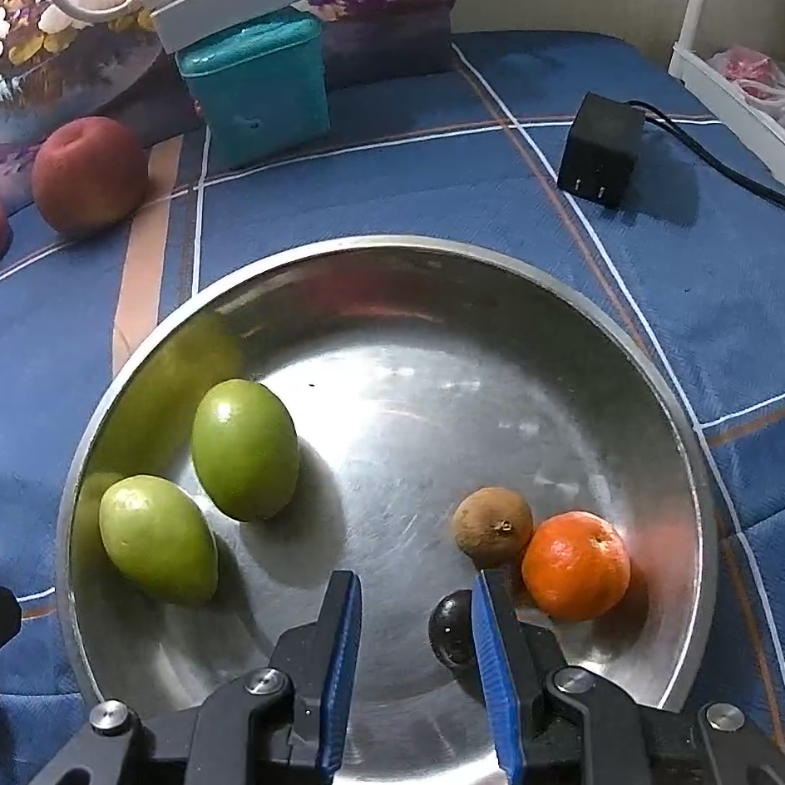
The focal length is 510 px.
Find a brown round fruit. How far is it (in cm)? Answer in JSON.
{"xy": [490, 523], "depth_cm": 15.7}
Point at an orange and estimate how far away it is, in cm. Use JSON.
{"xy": [578, 565], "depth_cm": 14.4}
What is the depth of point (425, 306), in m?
0.200
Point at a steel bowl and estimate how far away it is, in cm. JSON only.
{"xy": [430, 369], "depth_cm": 20.2}
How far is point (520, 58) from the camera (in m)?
0.304
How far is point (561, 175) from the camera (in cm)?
23.2
